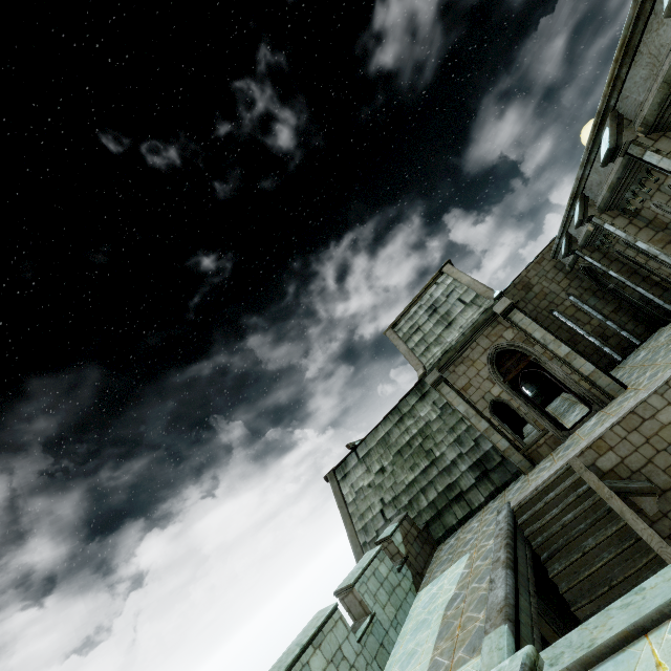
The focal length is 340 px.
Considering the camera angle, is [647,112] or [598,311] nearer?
[647,112]

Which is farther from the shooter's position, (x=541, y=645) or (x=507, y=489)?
(x=507, y=489)

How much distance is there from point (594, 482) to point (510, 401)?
3.98 metres

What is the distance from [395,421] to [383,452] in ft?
5.52

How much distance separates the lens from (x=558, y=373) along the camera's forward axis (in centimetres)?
1176

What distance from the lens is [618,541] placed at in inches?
305

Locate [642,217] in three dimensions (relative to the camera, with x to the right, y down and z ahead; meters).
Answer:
(8.81, -3.39, 9.64)

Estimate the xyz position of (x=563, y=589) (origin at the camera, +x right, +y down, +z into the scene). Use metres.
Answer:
(5.35, 5.96, 7.87)

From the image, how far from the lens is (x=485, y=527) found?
1045 cm

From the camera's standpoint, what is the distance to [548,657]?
4.02 m

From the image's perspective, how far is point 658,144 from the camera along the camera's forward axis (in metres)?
6.89

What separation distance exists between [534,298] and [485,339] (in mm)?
5650

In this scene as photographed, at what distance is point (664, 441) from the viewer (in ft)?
28.4

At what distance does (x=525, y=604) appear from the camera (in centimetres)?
646

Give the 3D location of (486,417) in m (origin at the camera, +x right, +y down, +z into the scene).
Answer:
(5.71, 3.10, 12.65)

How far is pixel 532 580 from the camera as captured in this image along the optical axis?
743 centimetres

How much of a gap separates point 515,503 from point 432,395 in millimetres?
6971

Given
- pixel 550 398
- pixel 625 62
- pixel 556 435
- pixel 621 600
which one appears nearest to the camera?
pixel 621 600

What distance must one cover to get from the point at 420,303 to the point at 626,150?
31.6ft

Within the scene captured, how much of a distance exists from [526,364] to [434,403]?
5.15 metres

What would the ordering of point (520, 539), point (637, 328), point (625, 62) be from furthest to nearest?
point (637, 328), point (520, 539), point (625, 62)

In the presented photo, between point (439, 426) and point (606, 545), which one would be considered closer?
point (606, 545)

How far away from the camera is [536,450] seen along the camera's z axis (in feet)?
38.7
